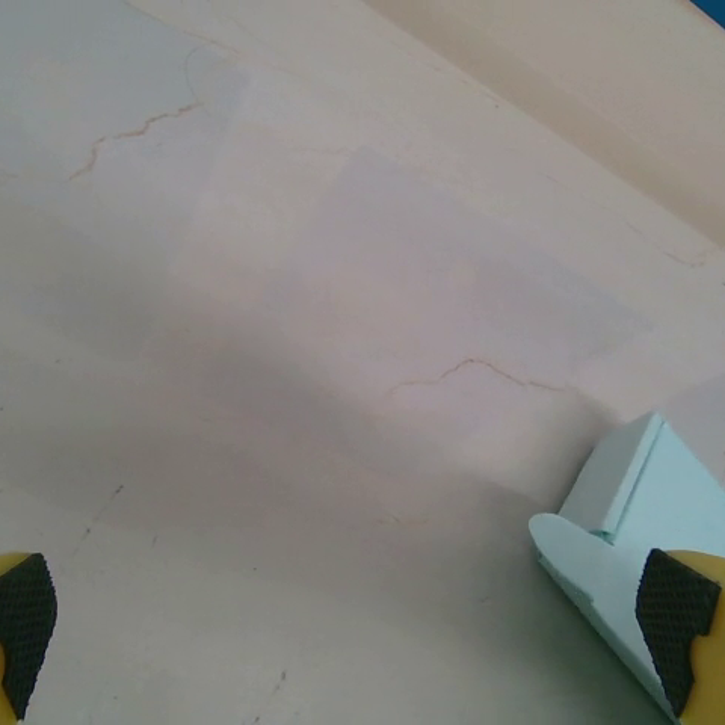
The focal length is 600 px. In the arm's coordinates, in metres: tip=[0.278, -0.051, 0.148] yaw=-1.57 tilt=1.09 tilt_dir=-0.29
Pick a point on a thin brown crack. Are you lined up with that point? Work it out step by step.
Thin brown crack: pixel (195, 104)
Going straight down, the gripper lands at: (149, 664)
Offset right in the picture: about -0.023 m, ignoring height (the point only appears right of the landing spot because of the viewpoint)
Offset up in the picture: about 0.276 m
Picture right, in the arm's axes = (cos(yaw), sin(yaw)) = (cos(-1.57), sin(-1.57)) = (0.001, -1.000)
Picture up, in the arm's axes = (-sin(yaw), cos(yaw)) = (1.000, 0.001)
Move = offset right * picture right + offset up * picture up = -0.023 * (0.001, -1.000) + 0.276 * (1.000, 0.001) = (0.276, 0.023) m
New position = tip + move = (0.278, -0.051) + (0.276, 0.023) = (0.554, -0.028) m
Length of the move = sqrt(0.276^2 + 0.023^2) = 0.277 m
Lined up (within 0.02 m)? 0.277 >= 0.02, so no
